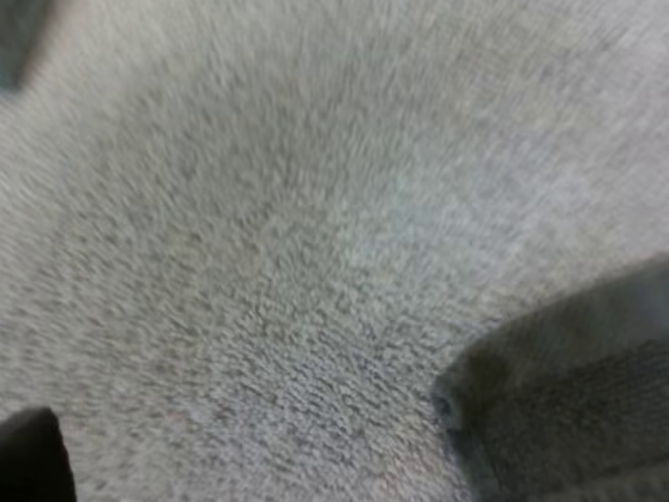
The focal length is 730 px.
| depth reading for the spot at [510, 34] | 19.6 cm |
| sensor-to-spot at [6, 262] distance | 21.1 cm |
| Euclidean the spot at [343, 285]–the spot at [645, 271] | 7.8 cm |
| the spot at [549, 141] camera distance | 19.3 cm |
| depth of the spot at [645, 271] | 18.9 cm |
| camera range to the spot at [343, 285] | 19.9 cm |
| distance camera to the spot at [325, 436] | 19.8 cm |
